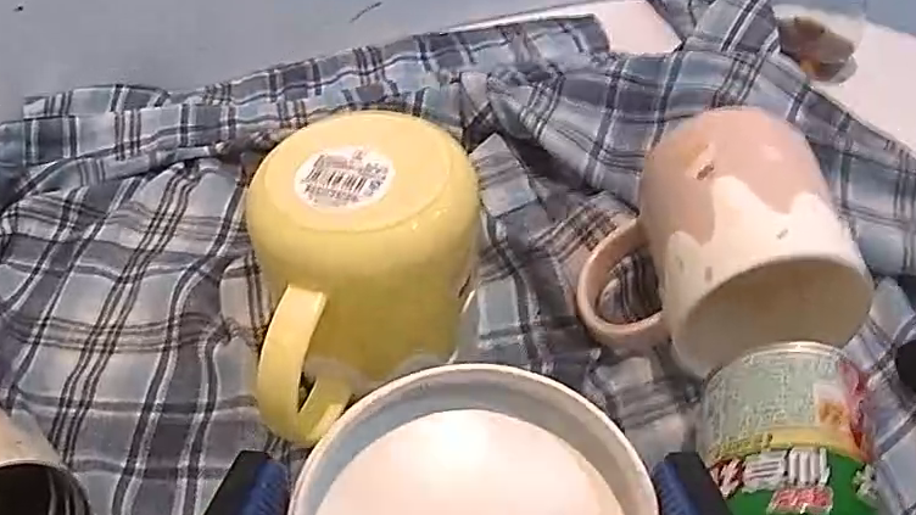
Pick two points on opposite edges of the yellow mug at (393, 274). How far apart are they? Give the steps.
Actual size ≈ 7.2 cm
Opposite edges: (265, 282), (473, 270)
Apparent size = √((473 - 265)² + (282 - 270)²) = 208 px
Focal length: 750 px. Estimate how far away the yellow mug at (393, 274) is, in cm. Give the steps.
Depth = focal length · actual size / apparent size = 750 · 7.2 / 208 = 26.0 cm
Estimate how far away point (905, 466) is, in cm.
27.1
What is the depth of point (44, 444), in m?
0.228
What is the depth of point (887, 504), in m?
0.260
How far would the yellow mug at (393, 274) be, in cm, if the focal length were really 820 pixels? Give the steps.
Depth = focal length · actual size / apparent size = 820 · 7.2 / 208 = 28.4 cm
